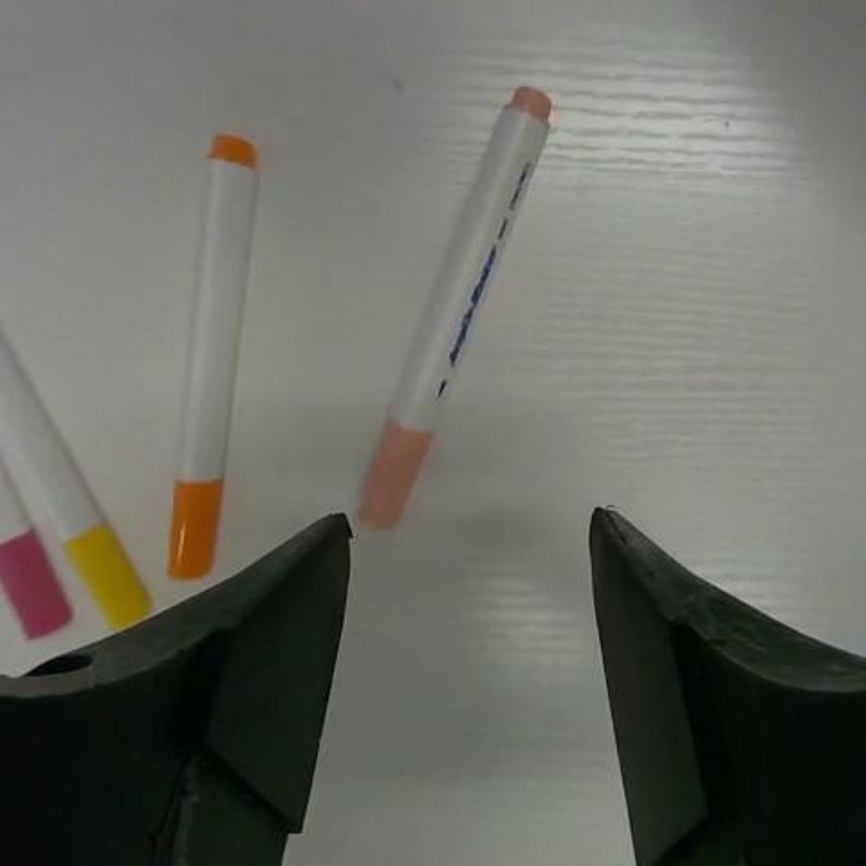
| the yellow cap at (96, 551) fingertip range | 0.13 meters |
